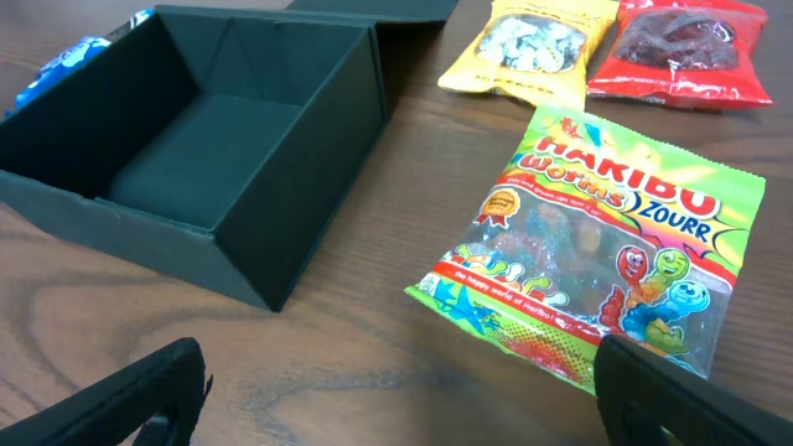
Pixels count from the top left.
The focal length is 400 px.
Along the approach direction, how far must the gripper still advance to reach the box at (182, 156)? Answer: 25.2 cm.
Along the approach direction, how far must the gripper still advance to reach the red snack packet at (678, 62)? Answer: 23.5 cm.
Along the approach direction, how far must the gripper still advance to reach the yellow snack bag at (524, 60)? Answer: 26.4 cm.
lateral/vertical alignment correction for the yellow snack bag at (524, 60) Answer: I'd say 10.1 cm to the right and 5.6 cm up.
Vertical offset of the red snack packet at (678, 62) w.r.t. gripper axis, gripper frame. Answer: Around 5.6 cm up, I think.
